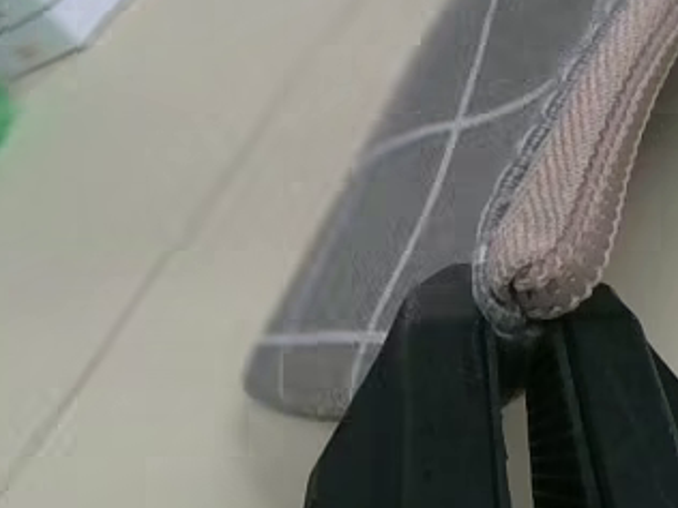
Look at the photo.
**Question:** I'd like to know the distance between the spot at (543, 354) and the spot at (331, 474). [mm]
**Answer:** 22mm

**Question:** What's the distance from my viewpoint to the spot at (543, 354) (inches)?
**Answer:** 3.0in

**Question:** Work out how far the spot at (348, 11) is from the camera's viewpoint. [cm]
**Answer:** 28.6cm

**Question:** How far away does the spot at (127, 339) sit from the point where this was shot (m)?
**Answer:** 0.226m

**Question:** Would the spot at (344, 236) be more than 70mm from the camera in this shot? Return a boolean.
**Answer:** True

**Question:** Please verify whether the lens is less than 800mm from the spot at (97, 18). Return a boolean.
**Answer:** True

